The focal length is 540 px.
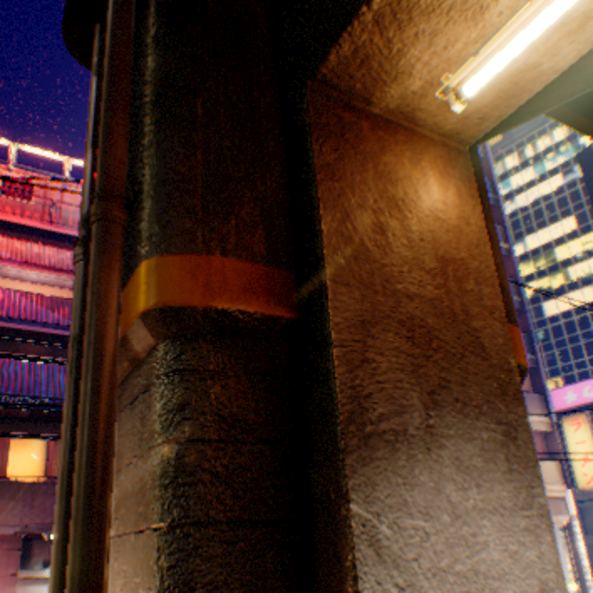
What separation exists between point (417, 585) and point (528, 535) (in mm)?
932

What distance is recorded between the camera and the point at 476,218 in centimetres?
419

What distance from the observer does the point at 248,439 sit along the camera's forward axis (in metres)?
2.83

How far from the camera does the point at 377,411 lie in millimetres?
2891

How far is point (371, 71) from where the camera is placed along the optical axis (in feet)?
12.3

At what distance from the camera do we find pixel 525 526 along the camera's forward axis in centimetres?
313

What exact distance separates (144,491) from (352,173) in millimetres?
2349

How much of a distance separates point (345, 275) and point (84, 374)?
62.9 inches

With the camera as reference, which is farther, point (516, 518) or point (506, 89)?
point (506, 89)

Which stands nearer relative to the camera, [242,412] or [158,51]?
[242,412]

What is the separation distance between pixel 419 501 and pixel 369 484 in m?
0.33

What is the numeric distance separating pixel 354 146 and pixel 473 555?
8.55 ft

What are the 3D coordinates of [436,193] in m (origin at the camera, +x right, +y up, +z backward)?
(0.98, 0.71, -4.04)

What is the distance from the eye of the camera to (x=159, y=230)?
3.19 meters

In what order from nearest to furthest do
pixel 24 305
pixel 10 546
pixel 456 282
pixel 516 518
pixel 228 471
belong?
pixel 228 471
pixel 516 518
pixel 456 282
pixel 10 546
pixel 24 305

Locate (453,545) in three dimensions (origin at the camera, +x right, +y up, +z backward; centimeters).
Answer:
(82, -132, -279)

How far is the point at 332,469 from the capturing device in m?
2.72

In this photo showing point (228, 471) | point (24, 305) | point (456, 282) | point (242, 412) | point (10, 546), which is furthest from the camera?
point (24, 305)

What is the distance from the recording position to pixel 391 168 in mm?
3868

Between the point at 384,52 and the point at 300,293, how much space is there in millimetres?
1626

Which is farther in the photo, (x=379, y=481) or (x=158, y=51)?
(x=158, y=51)

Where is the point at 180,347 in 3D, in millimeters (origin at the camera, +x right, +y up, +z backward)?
(-658, -293, -2944)

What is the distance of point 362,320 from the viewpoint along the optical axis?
3.11 m
